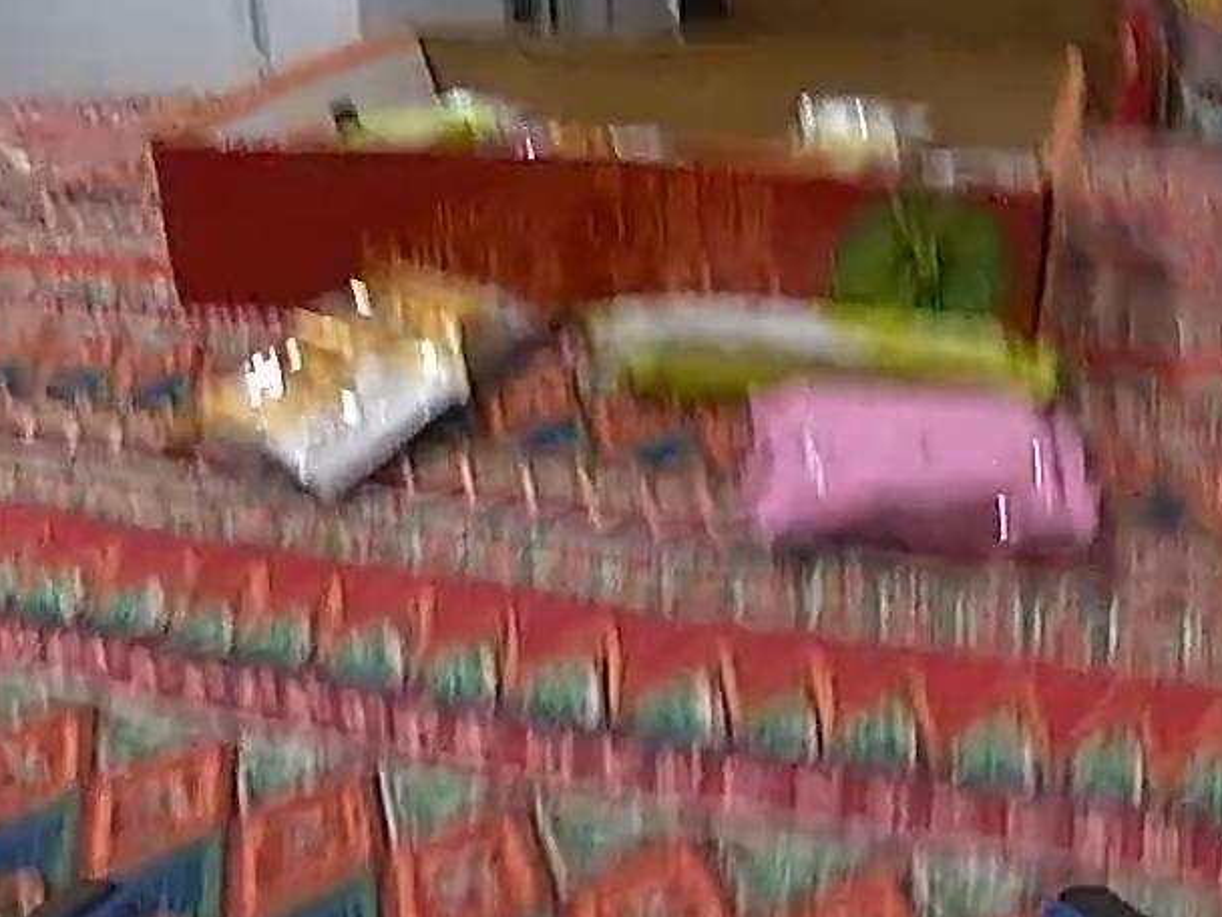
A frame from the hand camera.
What is the depth value of the brown box at x=284, y=210 in centimetres? Roughly is fine. Leave out the unit.
Answer: 53
How long do you think the pink packet at x=843, y=465 is in centimetres? Roughly is fine. Leave out the unit.
Answer: 9
